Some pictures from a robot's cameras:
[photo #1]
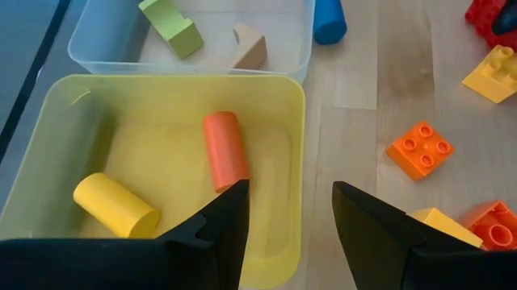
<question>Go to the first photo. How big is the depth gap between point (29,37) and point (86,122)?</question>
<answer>Approximately 50.5 inches.</answer>
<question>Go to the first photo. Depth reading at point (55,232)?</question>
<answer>Roughly 7.5 inches from the viewpoint.</answer>
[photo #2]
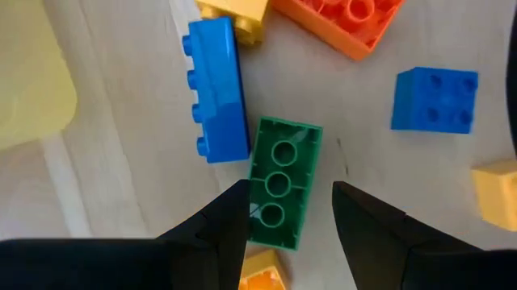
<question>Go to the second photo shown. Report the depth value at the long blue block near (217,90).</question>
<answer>Around 4.6 inches.</answer>
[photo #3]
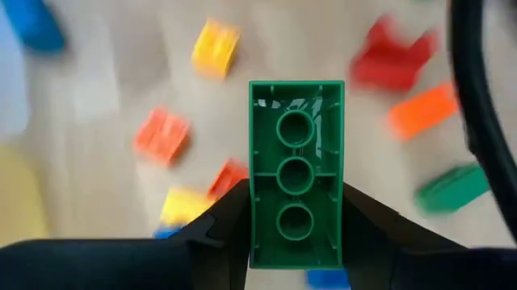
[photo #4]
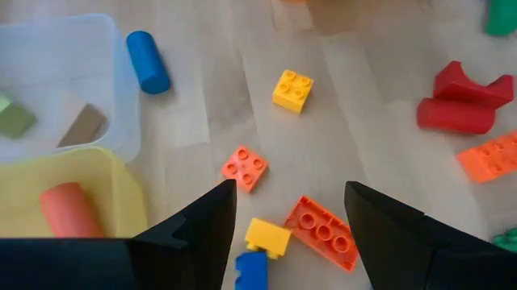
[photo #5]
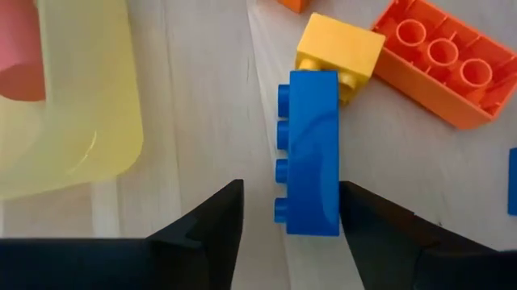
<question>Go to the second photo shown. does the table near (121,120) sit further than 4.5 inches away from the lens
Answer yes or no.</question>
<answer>Yes.</answer>
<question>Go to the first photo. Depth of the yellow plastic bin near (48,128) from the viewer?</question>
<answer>Depth: 7.4 inches.</answer>
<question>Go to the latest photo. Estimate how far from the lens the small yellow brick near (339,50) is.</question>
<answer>4.2 inches from the camera.</answer>
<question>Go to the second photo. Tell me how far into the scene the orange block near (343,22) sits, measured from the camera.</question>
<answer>Approximately 5.1 inches.</answer>
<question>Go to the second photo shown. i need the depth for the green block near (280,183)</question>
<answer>5.2 inches or so.</answer>
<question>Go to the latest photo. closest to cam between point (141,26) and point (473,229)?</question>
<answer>Closer: point (473,229)</answer>
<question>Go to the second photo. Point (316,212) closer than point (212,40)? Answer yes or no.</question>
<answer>No.</answer>
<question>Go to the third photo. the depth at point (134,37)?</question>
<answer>Depth: 9.5 inches.</answer>
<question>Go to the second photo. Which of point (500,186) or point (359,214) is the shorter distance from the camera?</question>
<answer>Point (359,214) is closest.</answer>
